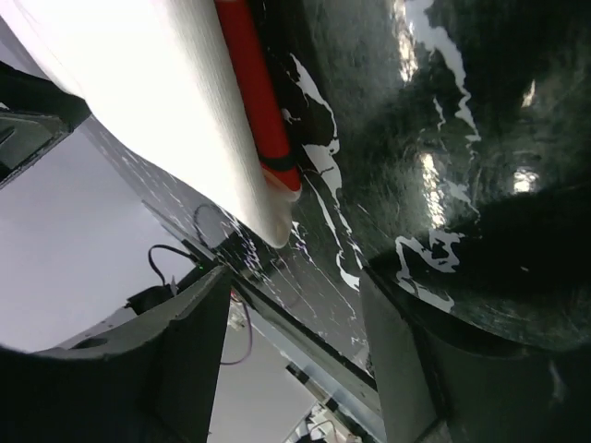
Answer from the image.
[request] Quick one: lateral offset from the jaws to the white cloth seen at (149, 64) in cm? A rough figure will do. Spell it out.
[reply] left four centimetres
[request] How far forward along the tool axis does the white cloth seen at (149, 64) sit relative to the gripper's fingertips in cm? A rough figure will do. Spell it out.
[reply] two centimetres
